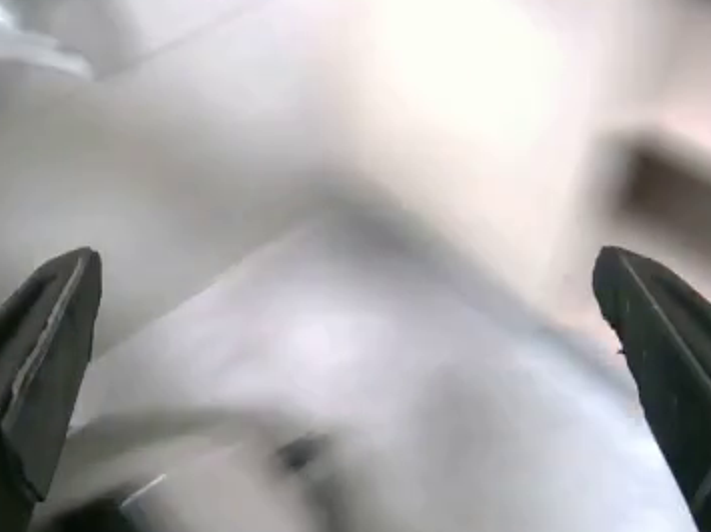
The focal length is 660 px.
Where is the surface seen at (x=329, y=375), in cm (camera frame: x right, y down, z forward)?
(-3.8, 15.0, 90.3)

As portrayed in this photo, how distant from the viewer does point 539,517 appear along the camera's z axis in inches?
29.87

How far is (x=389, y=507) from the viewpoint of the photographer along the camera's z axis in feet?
2.564

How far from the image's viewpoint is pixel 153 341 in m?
0.968

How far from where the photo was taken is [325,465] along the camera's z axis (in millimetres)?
822

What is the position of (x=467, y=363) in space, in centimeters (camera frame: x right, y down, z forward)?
(14.7, 13.0, 89.6)

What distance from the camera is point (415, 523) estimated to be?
76.7 cm

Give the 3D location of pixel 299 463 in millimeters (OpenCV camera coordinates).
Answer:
(-72, 250, 829)

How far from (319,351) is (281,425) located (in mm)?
121

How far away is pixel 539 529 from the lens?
75.1 cm

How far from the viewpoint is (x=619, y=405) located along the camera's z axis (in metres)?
0.821

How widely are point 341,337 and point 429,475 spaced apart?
233 mm

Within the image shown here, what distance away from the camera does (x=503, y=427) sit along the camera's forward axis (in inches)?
32.94

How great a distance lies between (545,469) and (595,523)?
0.252 ft

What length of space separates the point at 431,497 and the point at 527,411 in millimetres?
167

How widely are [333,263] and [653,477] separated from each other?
0.510 meters

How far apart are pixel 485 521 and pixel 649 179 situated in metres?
0.423

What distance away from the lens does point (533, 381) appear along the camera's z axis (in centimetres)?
87.2
